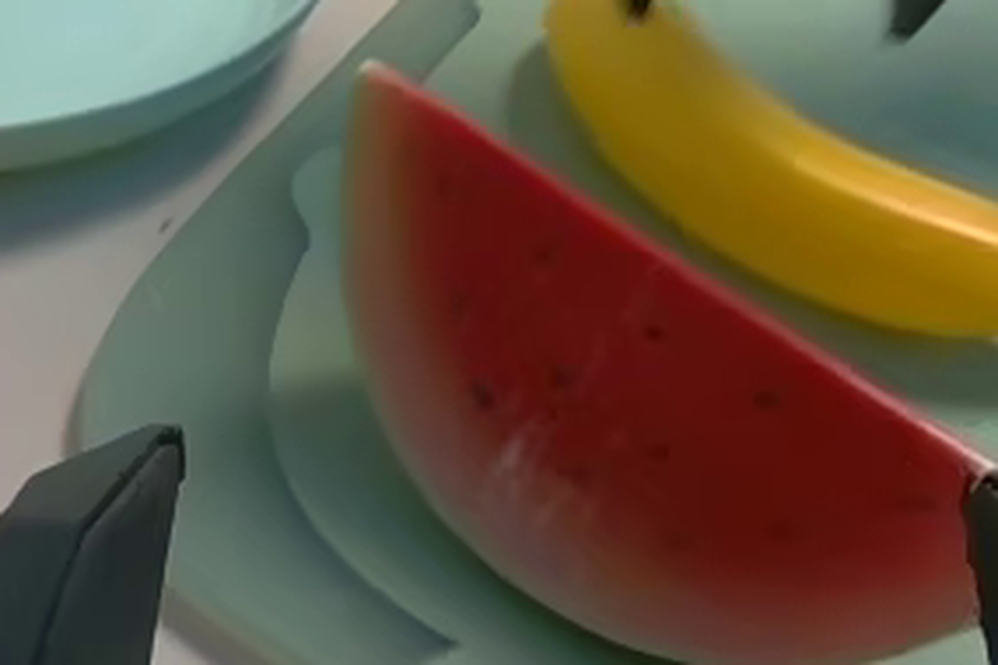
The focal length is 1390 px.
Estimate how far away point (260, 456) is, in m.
0.257
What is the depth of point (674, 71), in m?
0.314
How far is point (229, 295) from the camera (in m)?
0.287
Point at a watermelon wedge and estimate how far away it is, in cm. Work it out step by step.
Pixel: (642, 453)
Edge pixels: (348, 257), (928, 638)
Span in the image = √((928 - 348)² + (638 - 257)²) = 694 px
True span ≈ 11.1 cm
Depth = focal length × true span / span in the image = 1390 × 11.1 / 694 = 22.2 cm
